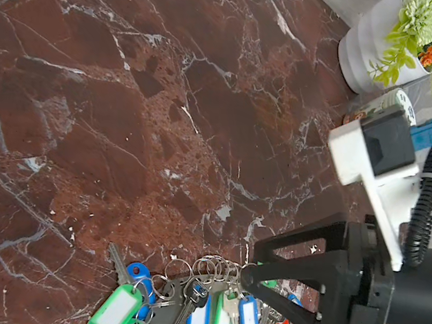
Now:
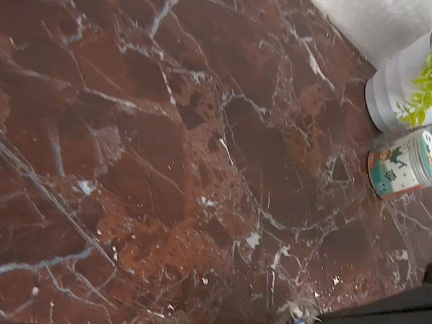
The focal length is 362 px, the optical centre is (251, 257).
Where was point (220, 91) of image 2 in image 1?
[180, 55]
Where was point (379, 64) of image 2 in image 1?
[352, 21]
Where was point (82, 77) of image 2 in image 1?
[20, 43]
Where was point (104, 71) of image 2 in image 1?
[45, 35]
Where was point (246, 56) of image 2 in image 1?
[207, 16]
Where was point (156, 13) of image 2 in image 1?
out of view
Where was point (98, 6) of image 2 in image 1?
out of view
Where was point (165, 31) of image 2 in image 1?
out of view
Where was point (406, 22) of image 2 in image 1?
out of view
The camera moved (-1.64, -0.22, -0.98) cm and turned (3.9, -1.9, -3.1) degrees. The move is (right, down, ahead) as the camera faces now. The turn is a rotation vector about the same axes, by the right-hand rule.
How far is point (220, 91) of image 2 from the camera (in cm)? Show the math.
Match in image 1: (180, 55)
Lens distortion: small, but non-square pixels can throw off triangulation
Depth by eye ≈ 38.3 cm
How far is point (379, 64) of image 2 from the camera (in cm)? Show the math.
Match in image 1: (352, 21)
Lens distortion: small, but non-square pixels can throw off triangulation
Depth by eye ≈ 67.8 cm
